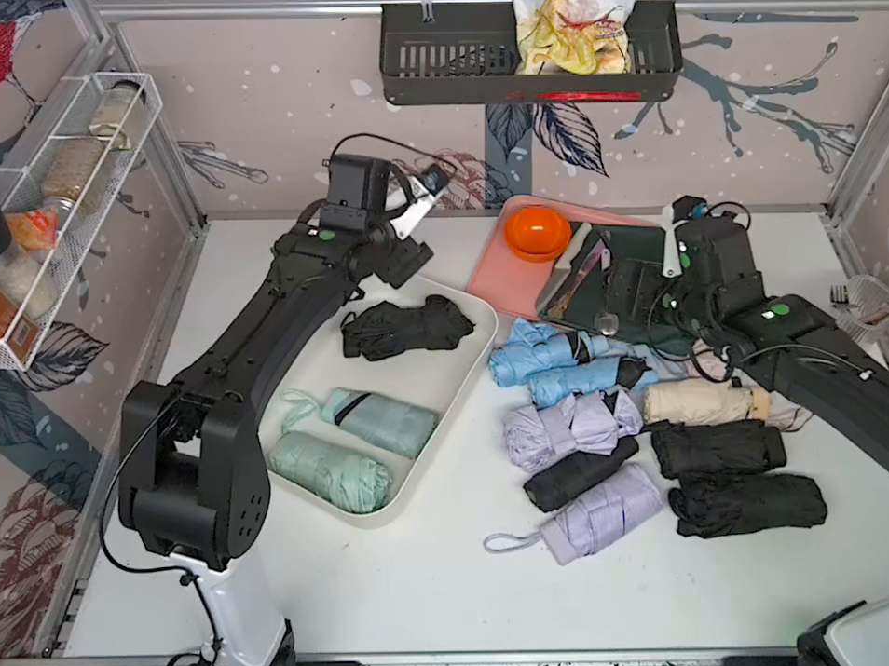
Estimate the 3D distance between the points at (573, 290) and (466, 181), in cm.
29.4
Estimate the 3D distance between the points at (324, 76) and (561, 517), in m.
0.75
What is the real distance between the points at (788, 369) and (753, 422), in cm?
39.6
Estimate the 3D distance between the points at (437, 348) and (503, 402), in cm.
12.6
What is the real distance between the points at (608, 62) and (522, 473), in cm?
55.7
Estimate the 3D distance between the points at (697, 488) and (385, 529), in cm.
40.0
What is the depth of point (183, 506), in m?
0.49
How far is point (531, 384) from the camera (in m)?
0.97
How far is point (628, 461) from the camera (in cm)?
89.9
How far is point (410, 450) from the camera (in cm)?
90.6
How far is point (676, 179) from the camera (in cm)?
124.5
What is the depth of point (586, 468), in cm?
87.1
